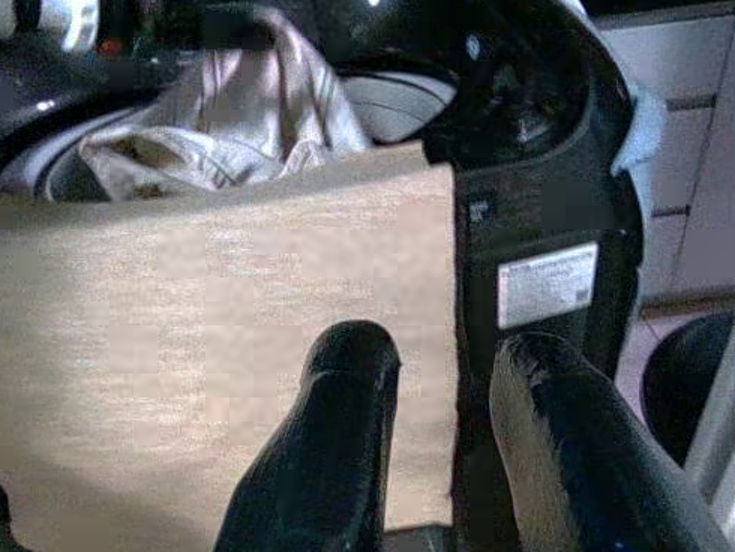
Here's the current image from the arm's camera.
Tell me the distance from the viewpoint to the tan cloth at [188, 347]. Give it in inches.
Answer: 14.0 in
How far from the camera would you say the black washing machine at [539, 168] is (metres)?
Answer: 0.324 m
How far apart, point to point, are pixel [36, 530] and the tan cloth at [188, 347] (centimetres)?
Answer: 21.2 cm
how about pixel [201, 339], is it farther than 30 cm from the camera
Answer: yes
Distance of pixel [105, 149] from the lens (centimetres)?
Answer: 38.7 cm
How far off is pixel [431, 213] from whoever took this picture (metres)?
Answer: 0.325 m
